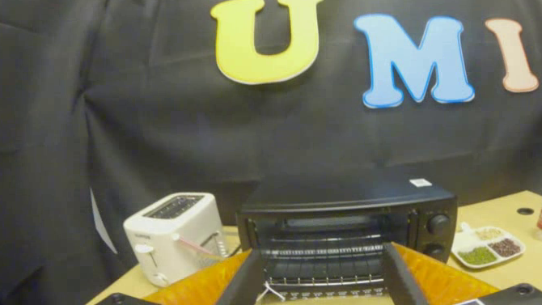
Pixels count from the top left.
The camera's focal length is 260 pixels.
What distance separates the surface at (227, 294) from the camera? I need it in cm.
10.1 cm
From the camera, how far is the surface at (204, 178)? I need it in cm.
76.1 cm
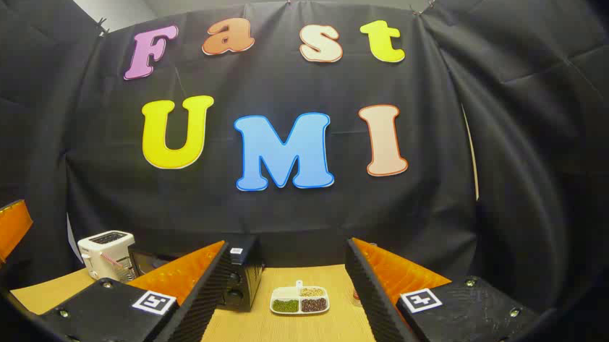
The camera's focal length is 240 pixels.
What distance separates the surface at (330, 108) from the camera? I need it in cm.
75.8 cm
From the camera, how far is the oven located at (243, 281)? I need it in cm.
45.7 cm
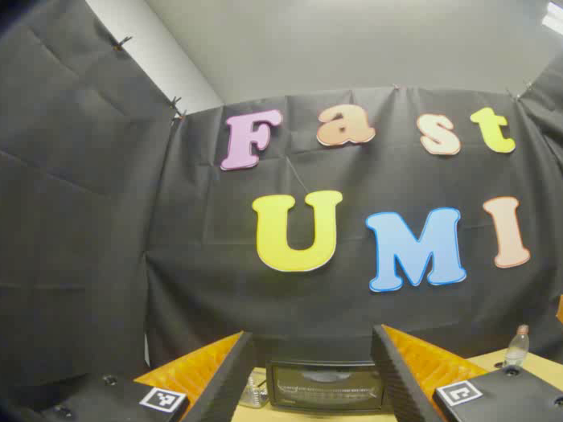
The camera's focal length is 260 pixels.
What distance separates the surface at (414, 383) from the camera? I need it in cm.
7.1 cm
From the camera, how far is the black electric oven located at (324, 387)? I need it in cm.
48.5 cm
